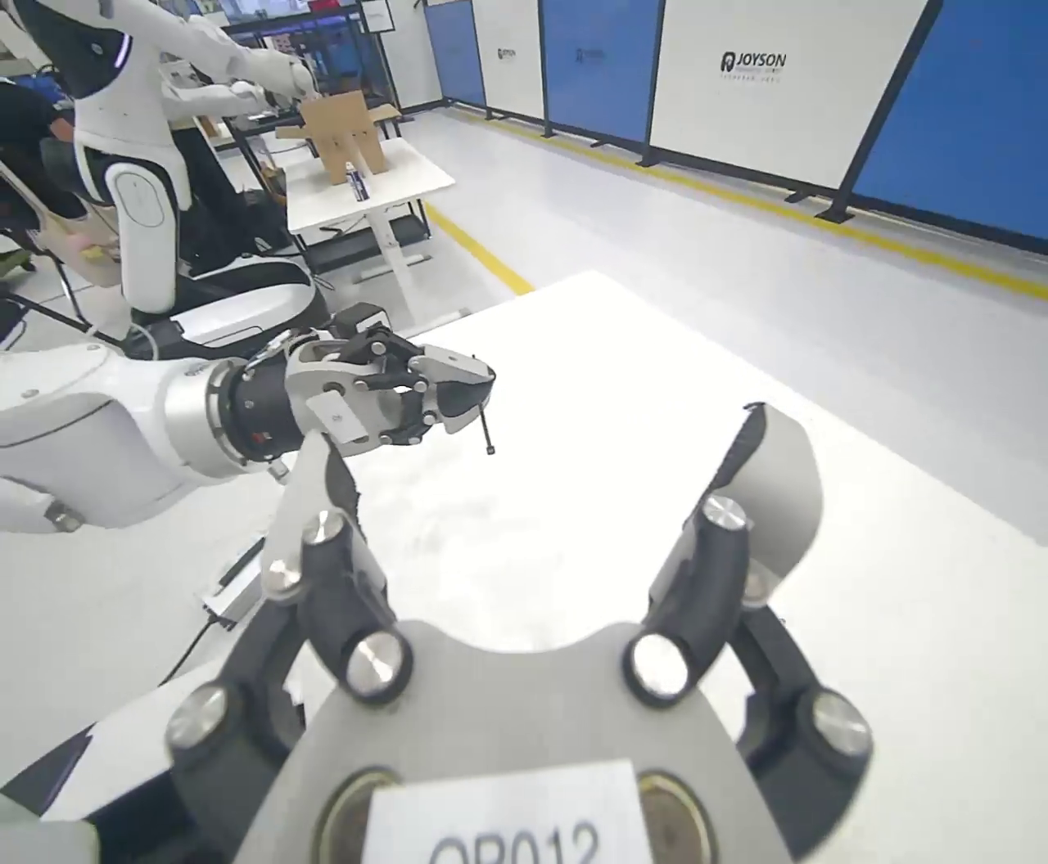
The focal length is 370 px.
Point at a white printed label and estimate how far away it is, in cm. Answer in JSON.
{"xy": [573, 814], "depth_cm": 4.3}
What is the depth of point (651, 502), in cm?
37.4
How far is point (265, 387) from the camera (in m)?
0.211
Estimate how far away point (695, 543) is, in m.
0.075
